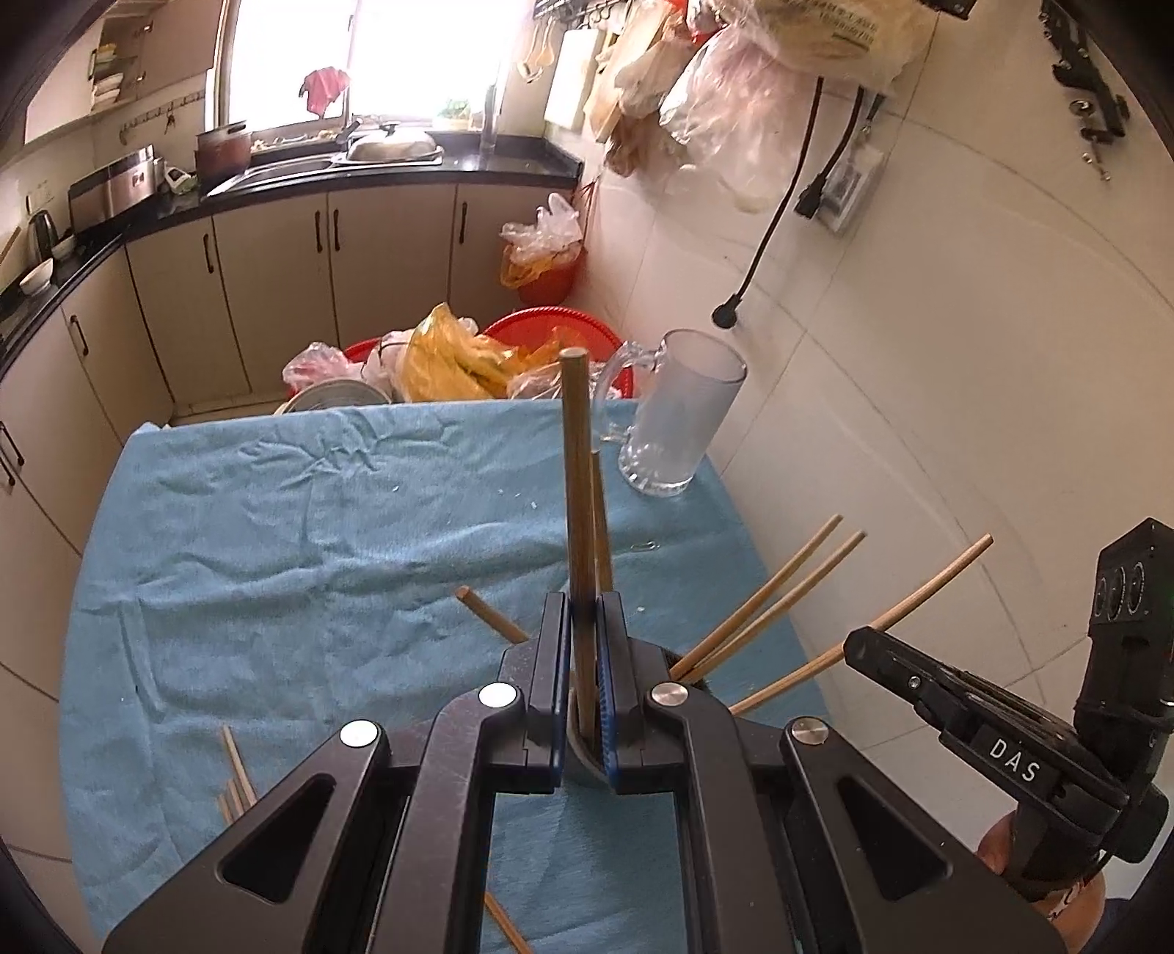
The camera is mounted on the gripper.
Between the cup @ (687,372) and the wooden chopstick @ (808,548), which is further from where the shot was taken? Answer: the cup
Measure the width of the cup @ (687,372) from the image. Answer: 117 mm
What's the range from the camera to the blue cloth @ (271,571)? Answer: 305 mm
